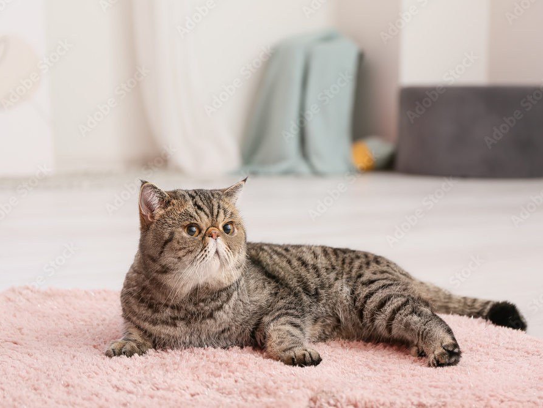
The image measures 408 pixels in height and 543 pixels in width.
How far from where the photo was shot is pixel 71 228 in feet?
8.77

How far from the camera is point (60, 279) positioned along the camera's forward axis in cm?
192

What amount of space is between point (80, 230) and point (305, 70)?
2621 mm

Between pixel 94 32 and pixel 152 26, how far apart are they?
45 cm

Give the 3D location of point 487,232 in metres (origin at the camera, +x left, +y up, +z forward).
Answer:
(-0.90, -0.12, 2.62)

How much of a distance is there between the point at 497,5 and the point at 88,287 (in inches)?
161

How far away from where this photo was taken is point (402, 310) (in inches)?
51.8

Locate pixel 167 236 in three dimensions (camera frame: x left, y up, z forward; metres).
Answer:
(0.20, -0.06, 1.22)

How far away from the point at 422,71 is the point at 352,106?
0.60 metres

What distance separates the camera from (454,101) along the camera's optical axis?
14.3 feet

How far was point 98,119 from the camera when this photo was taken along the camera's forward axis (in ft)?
15.0

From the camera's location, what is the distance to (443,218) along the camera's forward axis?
115 inches

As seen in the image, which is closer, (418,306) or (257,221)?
(418,306)

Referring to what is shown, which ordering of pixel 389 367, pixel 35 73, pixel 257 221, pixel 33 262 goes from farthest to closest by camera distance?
pixel 35 73 → pixel 257 221 → pixel 33 262 → pixel 389 367

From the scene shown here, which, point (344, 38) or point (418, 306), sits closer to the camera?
point (418, 306)

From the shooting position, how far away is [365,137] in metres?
5.43

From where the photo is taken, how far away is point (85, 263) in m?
2.11

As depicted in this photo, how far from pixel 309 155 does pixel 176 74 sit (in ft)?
3.64

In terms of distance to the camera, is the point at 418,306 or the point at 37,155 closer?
the point at 418,306

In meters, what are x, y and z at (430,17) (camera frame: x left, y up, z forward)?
(-1.20, 1.41, 4.79)

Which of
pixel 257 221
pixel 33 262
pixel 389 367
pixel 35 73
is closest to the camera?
pixel 389 367

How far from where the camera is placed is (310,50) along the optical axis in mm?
4717

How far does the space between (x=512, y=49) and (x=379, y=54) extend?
1.00 meters
